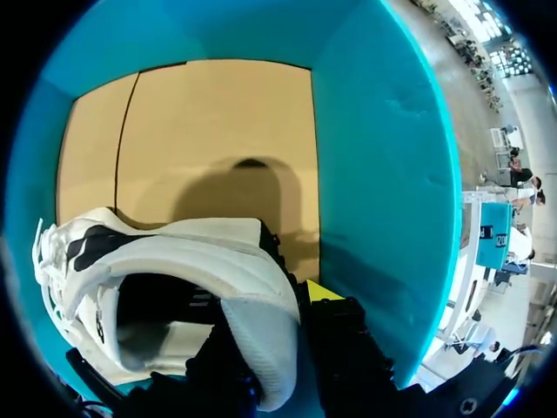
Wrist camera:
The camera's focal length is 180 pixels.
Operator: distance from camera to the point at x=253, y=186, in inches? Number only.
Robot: 6
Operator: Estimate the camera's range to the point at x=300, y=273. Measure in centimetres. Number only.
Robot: 18
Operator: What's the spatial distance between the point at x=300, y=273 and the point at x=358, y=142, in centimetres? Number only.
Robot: 13
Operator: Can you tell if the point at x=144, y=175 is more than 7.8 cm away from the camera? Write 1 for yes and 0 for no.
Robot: 1
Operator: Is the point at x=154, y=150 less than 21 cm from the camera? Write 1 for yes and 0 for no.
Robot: 1
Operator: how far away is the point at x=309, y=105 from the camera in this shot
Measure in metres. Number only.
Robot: 0.17
